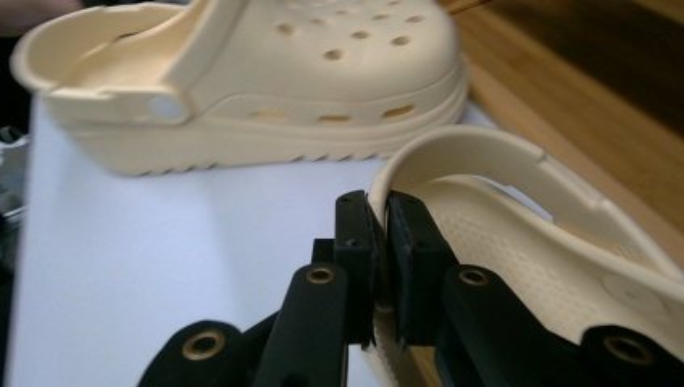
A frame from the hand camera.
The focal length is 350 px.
The surface at (381, 157) — depth?
A) 221 millimetres B) 47 millimetres C) 102 millimetres D) 482 millimetres
A) 221 millimetres
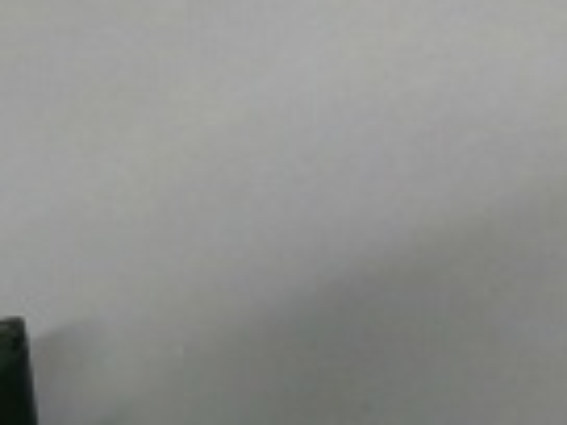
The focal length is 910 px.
The surface at (406, 214) — depth?
A) 53 millimetres B) 120 millimetres C) 180 millimetres D) 79 millimetres
B) 120 millimetres
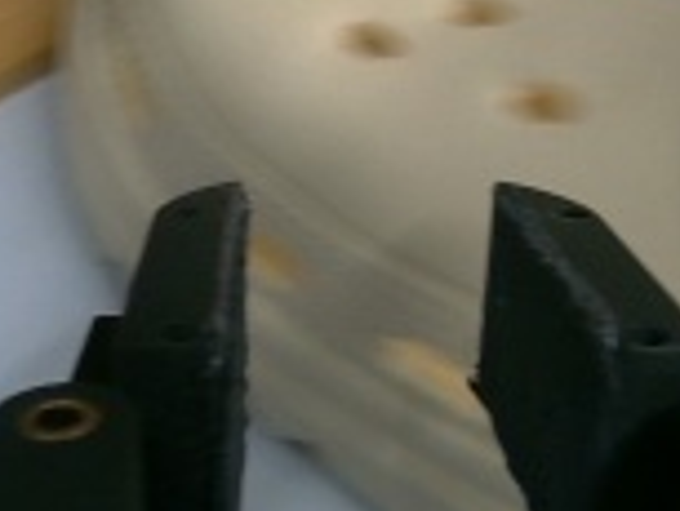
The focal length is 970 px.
The surface at (393, 473) — depth?
A) 351 millimetres B) 166 millimetres
B) 166 millimetres
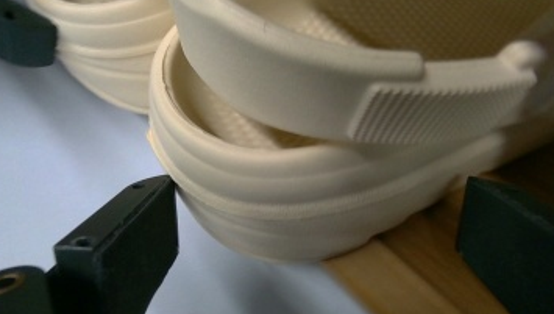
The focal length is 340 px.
The surface at (183, 305) — depth?
A) 241 millimetres B) 122 millimetres
B) 122 millimetres
